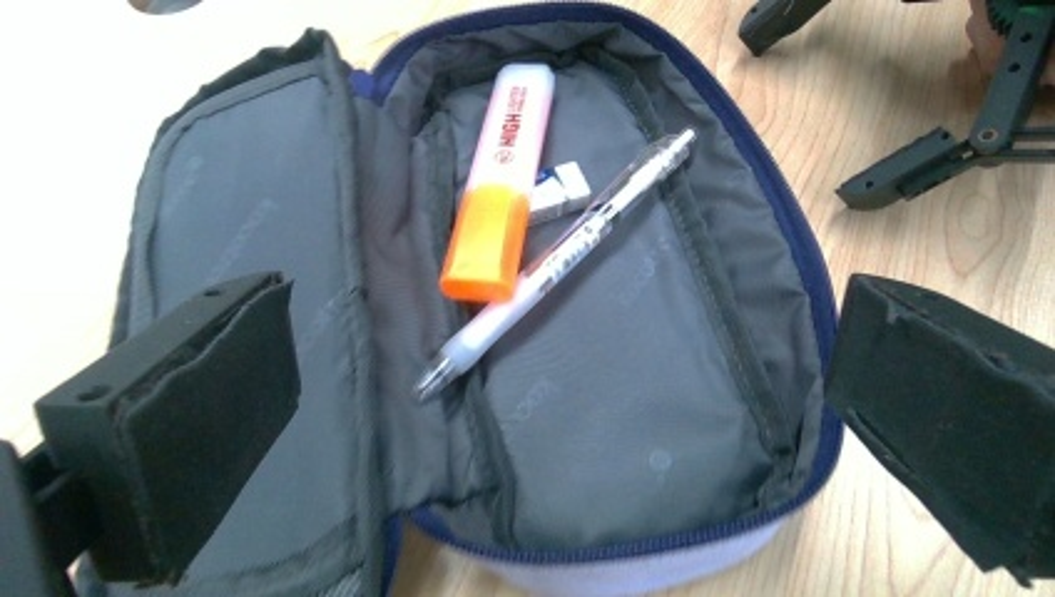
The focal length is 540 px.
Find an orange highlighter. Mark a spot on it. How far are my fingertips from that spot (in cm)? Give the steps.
Where the fingertips would meet: at (575, 308), depth: about 11.2 cm
Orange highlighter: at (498, 187), depth: about 19.3 cm
Ahead = object depth - fingertip depth = 19.3 - 11.2 = 8.1 cm
Right of the fingertips: about -2.0 cm
Down from the fingertips: about -4.2 cm
Straight-line distance = sqrt(ahead^2 + right^2 + down^2) = sqrt(8.1^2 + (-2.0)^2 + (-4.2)^2) = 9.3 cm
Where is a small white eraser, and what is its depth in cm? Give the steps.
Pixel: (563, 190)
Edge pixels: (548, 177), (564, 214)
Size in the image = sqrt((564 - 548)^2 + (214 - 177)^2) = 40 px
Physical size: about 1.6 cm
Distance = focal length * physical size / size in the image = 540 * 1.6 / 40 = 21.6 cm
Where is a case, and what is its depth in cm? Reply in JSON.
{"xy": [623, 424], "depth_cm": 17.9}
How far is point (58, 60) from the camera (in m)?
0.273
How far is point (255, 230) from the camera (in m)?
0.188
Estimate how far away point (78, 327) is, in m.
0.209
